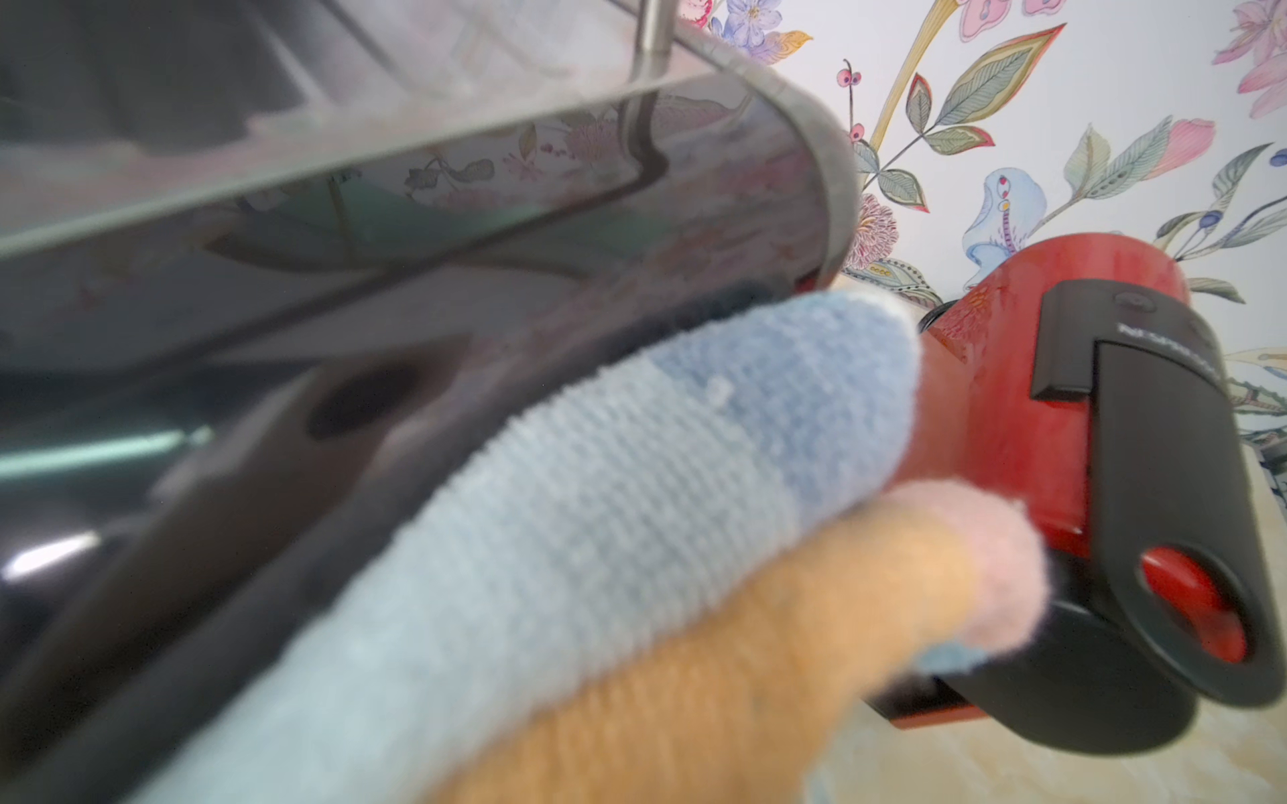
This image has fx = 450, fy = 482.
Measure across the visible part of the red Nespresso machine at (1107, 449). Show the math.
Actual size ~ 21.1 cm
Opposite edges: (1070, 750), (1134, 240)
Size in the image = sqrt((1134 - 1070)**2 + (750 - 240)**2) = 514 px
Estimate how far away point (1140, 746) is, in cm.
12.8
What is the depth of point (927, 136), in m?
0.408
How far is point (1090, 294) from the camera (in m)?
0.190
